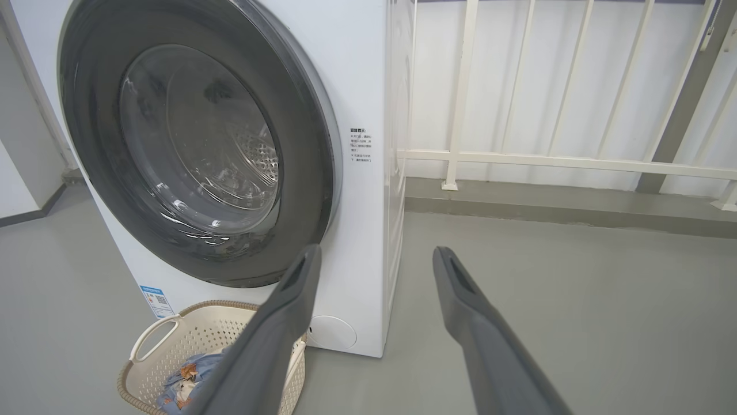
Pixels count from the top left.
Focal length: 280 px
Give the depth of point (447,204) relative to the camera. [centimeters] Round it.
Approx. 116 cm
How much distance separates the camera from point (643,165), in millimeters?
Approx. 1038 mm
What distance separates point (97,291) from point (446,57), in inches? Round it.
Approx. 55 in
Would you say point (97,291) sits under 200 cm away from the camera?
Yes
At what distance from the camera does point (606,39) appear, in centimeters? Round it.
Approx. 94 cm
